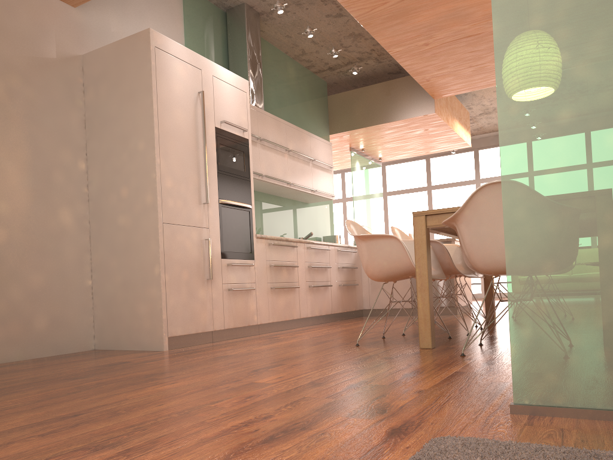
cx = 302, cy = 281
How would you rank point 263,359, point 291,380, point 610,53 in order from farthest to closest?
1. point 263,359
2. point 291,380
3. point 610,53

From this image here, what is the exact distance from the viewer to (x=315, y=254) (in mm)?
5675

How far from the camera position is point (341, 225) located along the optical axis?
41.1 feet

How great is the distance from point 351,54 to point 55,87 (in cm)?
414

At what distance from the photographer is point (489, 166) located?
427 inches

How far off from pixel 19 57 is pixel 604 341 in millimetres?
3924

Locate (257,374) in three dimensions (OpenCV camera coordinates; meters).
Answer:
(-0.21, 0.43, 2.45)

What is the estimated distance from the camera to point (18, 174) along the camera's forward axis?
3583 millimetres

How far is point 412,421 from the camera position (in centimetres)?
148

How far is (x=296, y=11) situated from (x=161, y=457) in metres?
5.59

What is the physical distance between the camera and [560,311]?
145cm

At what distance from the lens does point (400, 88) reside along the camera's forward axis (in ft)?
23.6

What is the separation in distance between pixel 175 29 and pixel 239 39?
30.8 inches

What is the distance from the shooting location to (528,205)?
4.88 feet

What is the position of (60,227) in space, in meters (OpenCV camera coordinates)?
(-1.76, -0.39, 3.84)

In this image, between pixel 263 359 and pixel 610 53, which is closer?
pixel 610 53

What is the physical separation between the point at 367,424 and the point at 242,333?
3123mm

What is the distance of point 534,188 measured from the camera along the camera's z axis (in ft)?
4.85

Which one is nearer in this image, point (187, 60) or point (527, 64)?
point (527, 64)

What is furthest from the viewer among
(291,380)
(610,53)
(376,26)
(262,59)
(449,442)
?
(262,59)

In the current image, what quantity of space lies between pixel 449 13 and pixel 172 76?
2.59 m

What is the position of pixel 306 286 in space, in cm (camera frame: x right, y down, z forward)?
(4, 5, 548)

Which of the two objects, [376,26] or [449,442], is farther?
[376,26]
